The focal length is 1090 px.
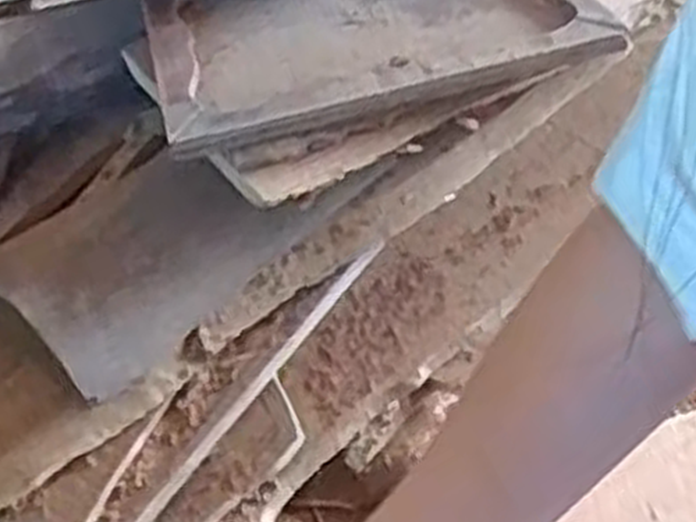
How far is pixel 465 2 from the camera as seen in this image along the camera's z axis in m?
1.10

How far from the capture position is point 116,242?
3.329 ft

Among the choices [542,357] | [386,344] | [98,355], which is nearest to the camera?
[542,357]

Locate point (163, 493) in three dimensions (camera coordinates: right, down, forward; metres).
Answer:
(-0.165, 0.208, 0.975)

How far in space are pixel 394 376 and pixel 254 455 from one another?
6.27 inches

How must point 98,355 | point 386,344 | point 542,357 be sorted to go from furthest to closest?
point 386,344, point 98,355, point 542,357

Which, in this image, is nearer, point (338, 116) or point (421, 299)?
point (338, 116)

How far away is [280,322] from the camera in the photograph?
1042 mm

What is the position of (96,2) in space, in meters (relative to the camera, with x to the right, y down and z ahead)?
(-0.251, -0.258, 1.115)

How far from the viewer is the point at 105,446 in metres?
0.98

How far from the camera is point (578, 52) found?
1.04 meters

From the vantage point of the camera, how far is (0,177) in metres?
1.13

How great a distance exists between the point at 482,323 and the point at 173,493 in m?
0.34

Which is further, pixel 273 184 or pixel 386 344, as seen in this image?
pixel 386 344

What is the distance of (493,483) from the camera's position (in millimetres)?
398

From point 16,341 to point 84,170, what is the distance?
0.786 feet

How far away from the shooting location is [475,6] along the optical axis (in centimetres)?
109.2

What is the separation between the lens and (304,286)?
105.0cm

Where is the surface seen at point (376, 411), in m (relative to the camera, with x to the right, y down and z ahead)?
(0.028, 0.147, 1.062)

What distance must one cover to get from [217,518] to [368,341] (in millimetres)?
229

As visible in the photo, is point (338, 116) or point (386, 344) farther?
point (386, 344)

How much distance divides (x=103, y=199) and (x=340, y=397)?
12.27 inches

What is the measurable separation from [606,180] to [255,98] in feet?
2.01
